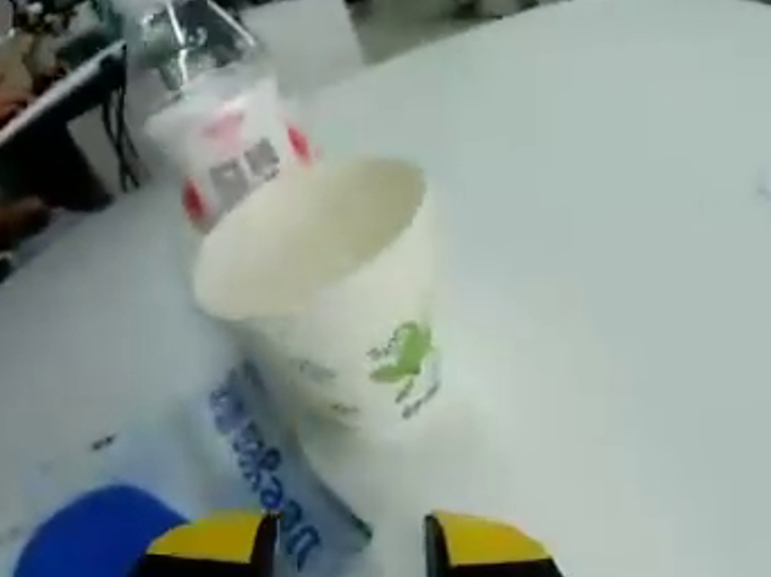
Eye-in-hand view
Q1. Jaw opening for the paper cup (meters)? Return JSON.
A1. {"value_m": 0.062}

